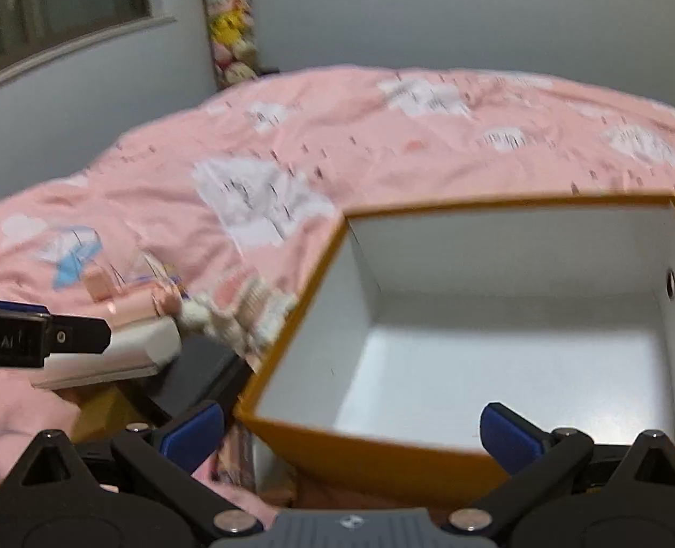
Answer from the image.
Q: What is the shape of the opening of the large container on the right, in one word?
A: Rectangular
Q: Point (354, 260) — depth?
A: 39.7 cm
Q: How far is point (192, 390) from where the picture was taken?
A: 27.9 cm
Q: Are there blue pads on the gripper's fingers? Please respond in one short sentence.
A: Yes, the gripper's fingers have blue pads.
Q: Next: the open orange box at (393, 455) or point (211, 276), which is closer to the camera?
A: The open orange box at (393, 455)
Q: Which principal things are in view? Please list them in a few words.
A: Open box, pink bedding, gripper, window, assorted items.
